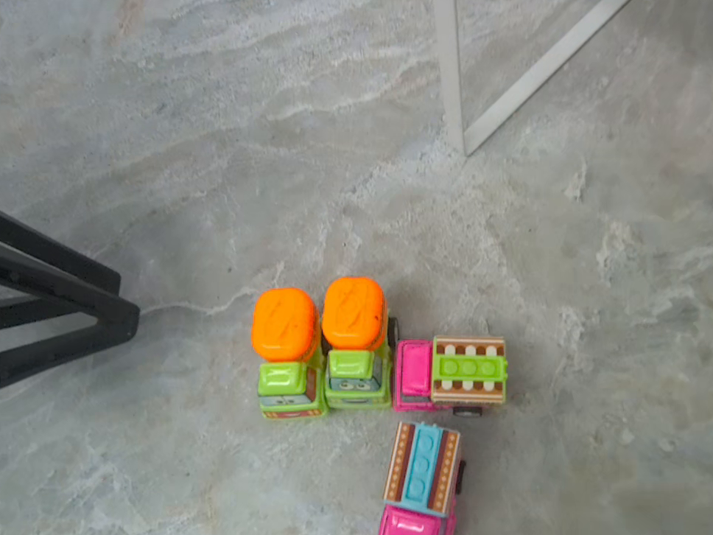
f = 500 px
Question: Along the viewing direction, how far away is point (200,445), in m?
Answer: 0.238 metres.

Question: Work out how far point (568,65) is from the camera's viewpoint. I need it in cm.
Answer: Roughly 28.0 centimetres from the viewpoint.

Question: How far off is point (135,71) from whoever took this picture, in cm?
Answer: It's roughly 35.3 centimetres from the lens.

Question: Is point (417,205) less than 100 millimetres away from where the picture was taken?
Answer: no

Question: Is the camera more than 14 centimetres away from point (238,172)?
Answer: yes

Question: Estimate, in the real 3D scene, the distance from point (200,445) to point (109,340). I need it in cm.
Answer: 5.8 centimetres or so.

